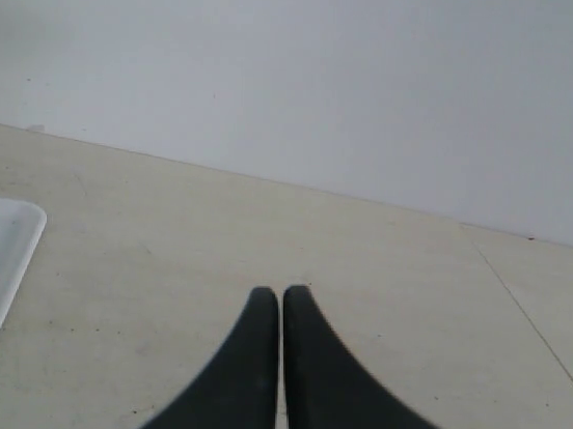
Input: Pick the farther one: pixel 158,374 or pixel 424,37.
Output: pixel 424,37
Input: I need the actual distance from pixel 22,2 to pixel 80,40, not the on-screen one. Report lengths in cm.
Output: 7.1 centimetres
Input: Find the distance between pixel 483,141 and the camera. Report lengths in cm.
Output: 68.2 centimetres
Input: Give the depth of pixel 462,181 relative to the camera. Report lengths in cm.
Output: 71.7 centimetres
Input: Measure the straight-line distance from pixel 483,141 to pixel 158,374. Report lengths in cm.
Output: 51.5 centimetres
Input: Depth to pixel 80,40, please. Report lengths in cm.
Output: 59.6 centimetres
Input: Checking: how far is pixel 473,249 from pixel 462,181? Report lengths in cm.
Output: 9.5 centimetres
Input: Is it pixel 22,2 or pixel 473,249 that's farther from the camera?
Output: pixel 473,249
